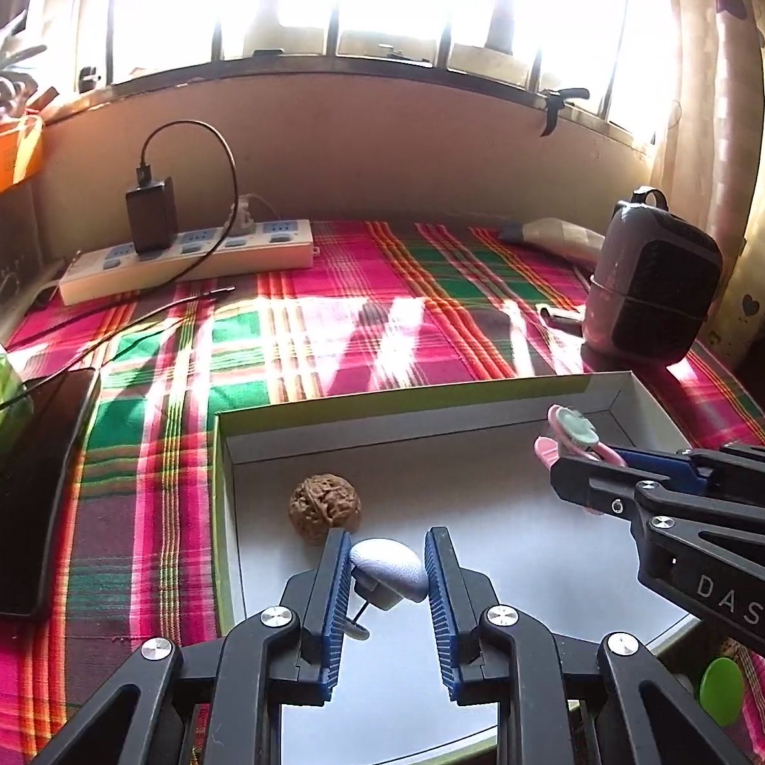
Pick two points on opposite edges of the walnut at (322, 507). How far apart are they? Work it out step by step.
Actual span ≈ 2.9 cm
Endpoints: (290, 522), (356, 492)
Span in the image = √((356 - 290)² + (522 - 492)²) = 72 px
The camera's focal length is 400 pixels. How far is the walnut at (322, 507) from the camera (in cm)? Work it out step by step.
Depth = focal length × actual span / span in the image = 400 × 2.9 / 72 = 16.1 cm
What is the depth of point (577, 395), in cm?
21.9
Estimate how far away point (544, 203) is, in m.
0.493
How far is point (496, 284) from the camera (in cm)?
35.6
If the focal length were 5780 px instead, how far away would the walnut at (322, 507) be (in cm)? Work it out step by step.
Depth = focal length × actual span / span in the image = 5780 × 2.9 / 72 = 232.8 cm
